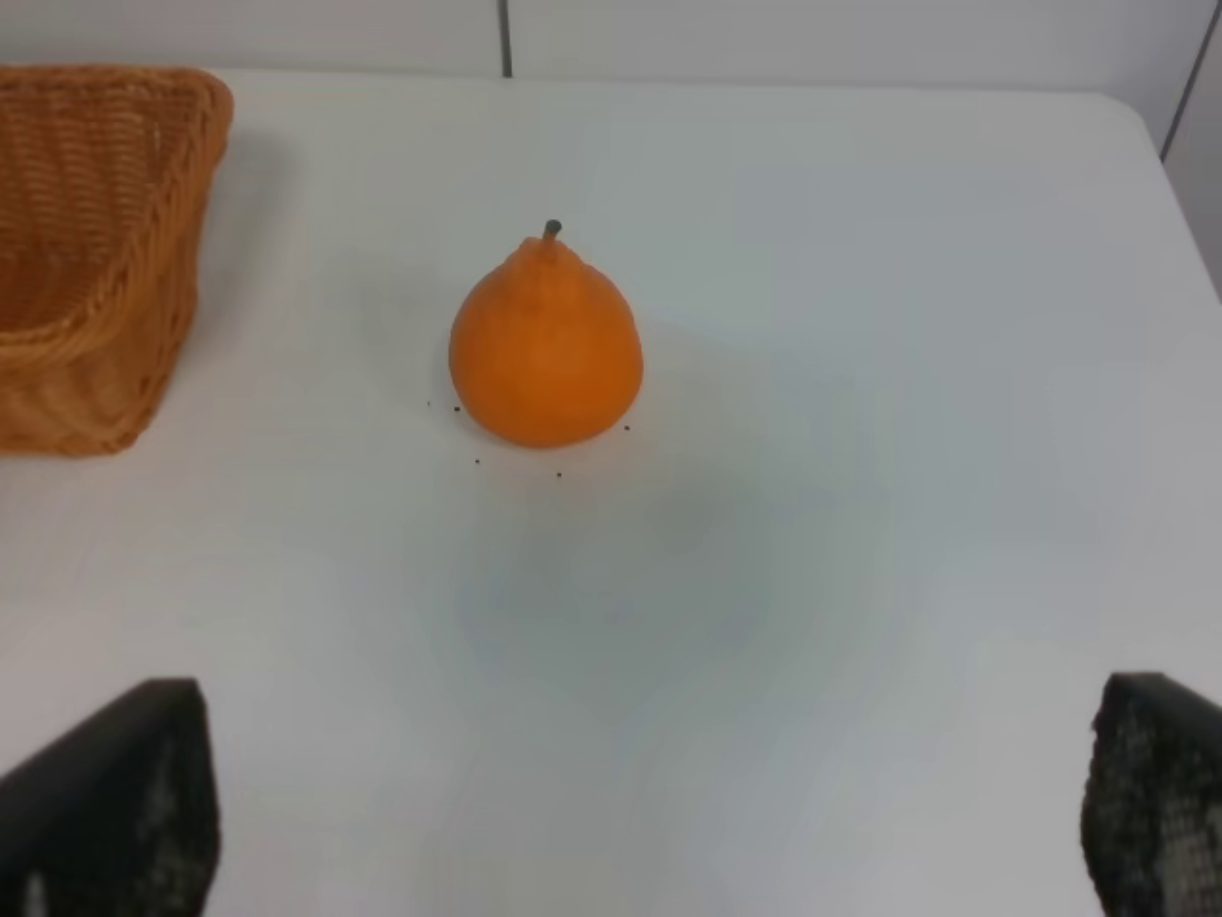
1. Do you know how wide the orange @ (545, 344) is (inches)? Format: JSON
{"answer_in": 3}
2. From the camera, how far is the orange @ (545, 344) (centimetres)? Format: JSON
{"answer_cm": 46}
